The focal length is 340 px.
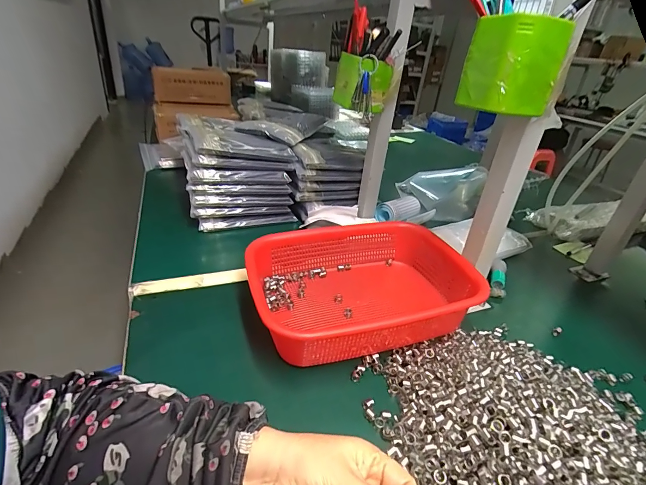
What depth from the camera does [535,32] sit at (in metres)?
0.29

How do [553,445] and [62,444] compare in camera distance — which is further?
[553,445]

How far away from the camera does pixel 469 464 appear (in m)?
0.30

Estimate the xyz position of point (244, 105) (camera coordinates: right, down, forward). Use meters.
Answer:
(-0.242, -0.421, 1.054)

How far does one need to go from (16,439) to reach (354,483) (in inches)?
8.82

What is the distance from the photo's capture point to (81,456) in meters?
0.24

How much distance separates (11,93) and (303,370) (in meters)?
1.41

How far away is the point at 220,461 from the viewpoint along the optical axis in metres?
0.23

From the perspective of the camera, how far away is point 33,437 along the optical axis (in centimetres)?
23.5

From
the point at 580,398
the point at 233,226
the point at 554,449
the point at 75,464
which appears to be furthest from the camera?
the point at 233,226

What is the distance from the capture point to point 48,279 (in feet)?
5.80

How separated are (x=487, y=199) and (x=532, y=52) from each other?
0.17 m

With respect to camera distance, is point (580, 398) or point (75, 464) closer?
point (75, 464)

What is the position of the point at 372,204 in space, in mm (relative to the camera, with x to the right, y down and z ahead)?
(107, -82, 740)

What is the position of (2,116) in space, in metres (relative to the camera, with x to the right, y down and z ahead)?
(-1.109, -0.437, 1.188)

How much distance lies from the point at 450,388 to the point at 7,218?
2.11m

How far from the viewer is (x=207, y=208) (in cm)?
64.8

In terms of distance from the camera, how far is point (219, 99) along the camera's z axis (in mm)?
1361

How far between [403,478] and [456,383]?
0.14 meters

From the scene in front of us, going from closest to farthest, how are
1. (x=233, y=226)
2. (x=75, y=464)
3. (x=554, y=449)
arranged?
(x=75, y=464) < (x=554, y=449) < (x=233, y=226)

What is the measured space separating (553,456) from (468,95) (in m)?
0.34

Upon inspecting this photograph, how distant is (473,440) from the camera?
1.013ft

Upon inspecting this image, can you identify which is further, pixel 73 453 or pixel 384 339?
pixel 384 339
